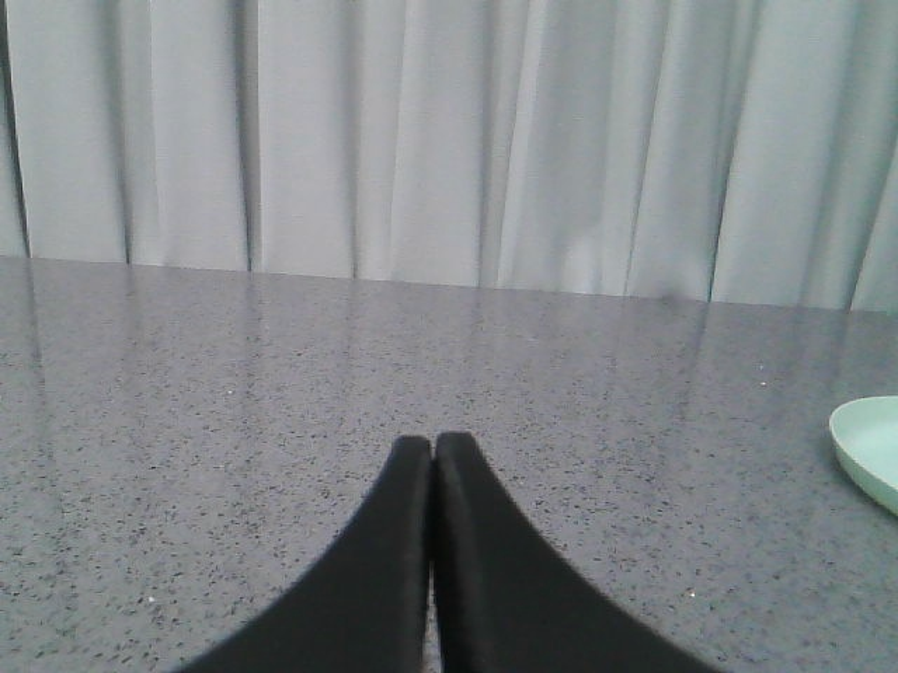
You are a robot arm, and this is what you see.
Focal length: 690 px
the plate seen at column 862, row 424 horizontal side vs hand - Right
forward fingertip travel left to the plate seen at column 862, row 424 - 0.286 metres
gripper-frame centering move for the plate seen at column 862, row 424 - Right 0.283 metres, down 0.165 metres
